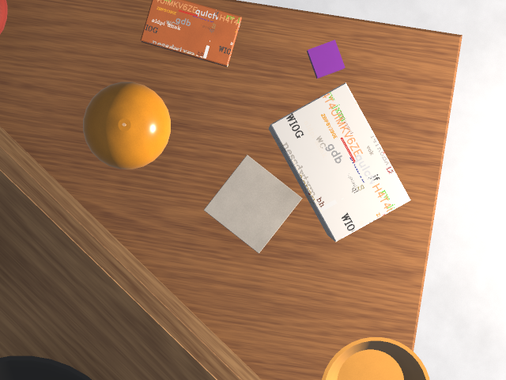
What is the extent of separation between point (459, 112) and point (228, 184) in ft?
2.799

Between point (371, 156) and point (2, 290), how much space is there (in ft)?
1.029

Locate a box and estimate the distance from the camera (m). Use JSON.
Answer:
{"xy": [191, 30], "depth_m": 1.699}

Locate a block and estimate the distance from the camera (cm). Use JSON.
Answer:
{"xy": [326, 58], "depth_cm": 169.8}

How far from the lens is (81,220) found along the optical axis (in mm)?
1718

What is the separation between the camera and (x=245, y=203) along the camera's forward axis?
1666 mm

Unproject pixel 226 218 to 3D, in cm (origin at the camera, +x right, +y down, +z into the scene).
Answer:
(-2.2, 2.4, 166.6)

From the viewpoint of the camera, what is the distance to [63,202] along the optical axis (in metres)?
1.717

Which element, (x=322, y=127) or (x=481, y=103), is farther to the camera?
(x=481, y=103)

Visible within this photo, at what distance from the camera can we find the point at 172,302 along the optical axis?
5.638ft

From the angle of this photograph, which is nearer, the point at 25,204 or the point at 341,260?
the point at 25,204

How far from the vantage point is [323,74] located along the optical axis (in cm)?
169.8

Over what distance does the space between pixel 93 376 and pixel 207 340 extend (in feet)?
1.035

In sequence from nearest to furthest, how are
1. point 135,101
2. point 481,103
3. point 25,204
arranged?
1. point 25,204
2. point 135,101
3. point 481,103

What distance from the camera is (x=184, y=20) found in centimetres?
169.9

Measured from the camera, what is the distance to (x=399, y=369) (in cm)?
172.1

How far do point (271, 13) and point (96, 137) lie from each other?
188 millimetres

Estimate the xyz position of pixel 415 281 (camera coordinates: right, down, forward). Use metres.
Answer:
(0.137, 0.077, 1.725)

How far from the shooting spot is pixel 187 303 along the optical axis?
67.90 inches
